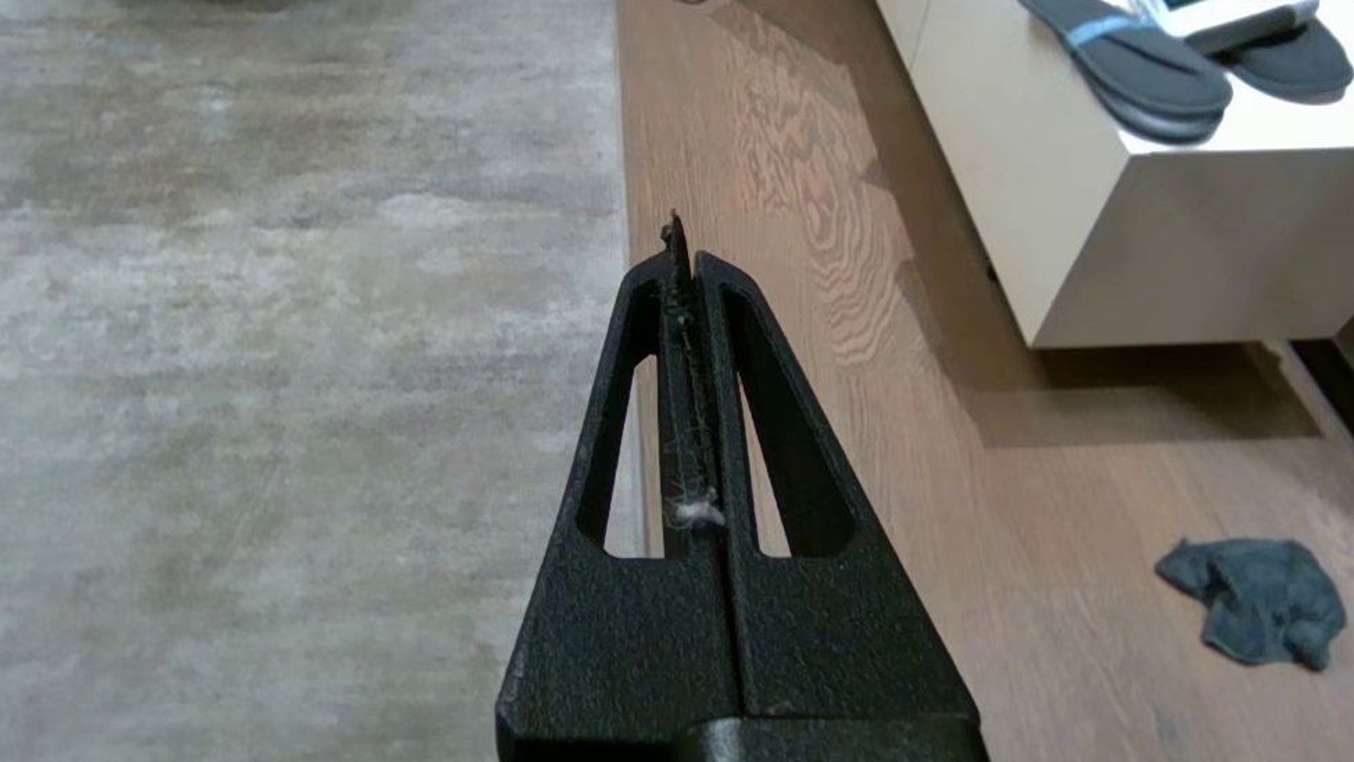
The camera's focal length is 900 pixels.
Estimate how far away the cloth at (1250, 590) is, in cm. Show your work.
True size ≈ 13.1 cm
Opposite edges: (1243, 665), (1255, 539)
Apparent size = sqrt((1255 - 1243)^2 + (665 - 539)^2) = 127 px
Distance = focal length * true size / apparent size = 900 * 13.1 / 127 = 92.8 cm
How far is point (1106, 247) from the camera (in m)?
0.939
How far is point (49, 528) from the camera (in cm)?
103.2
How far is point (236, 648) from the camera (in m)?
0.942
